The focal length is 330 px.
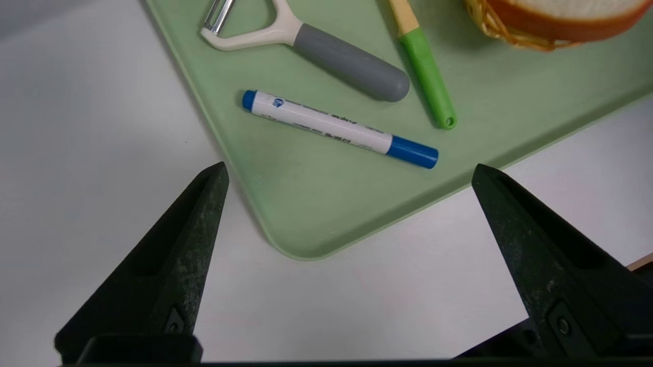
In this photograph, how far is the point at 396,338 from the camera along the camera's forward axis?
0.274 meters

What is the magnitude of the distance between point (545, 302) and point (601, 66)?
11.09 inches

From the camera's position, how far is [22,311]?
23.4cm

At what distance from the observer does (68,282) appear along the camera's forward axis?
9.29 inches

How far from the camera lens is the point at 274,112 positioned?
0.226m

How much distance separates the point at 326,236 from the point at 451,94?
147 mm

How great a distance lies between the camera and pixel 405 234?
26.4 cm

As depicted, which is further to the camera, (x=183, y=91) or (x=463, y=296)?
(x=463, y=296)

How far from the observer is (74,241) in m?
0.233

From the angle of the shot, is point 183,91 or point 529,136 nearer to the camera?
point 183,91

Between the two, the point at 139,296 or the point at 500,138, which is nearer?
the point at 139,296

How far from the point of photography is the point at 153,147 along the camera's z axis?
233 millimetres

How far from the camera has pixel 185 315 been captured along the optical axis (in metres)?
0.083

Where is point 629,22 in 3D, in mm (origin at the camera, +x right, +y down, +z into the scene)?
(172, -93, 185)

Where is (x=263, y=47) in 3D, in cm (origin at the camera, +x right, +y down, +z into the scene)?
(-4.4, -9.8, 23.3)

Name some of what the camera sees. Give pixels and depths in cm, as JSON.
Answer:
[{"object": "marker", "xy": [326, 125], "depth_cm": 23.1}]

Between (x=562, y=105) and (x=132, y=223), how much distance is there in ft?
1.141

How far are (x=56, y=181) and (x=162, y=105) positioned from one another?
0.299 feet
